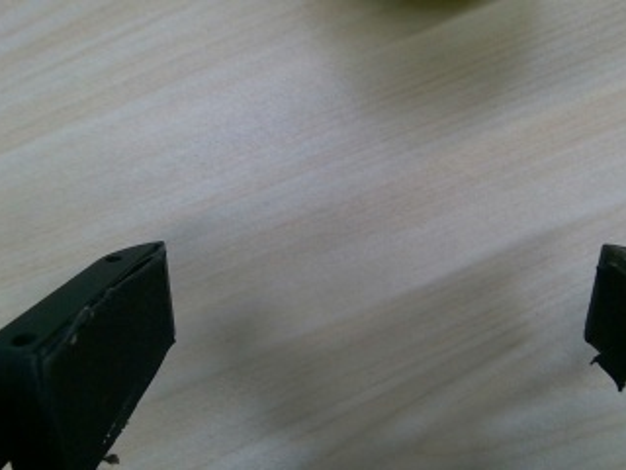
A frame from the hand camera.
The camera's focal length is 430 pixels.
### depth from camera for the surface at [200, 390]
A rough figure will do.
5 inches.

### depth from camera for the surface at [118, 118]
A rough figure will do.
5 inches.

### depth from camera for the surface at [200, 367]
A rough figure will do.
5 inches.

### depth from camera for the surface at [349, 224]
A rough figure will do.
5 inches.

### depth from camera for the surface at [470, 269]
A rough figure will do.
5 inches.

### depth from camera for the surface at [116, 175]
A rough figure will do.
5 inches.

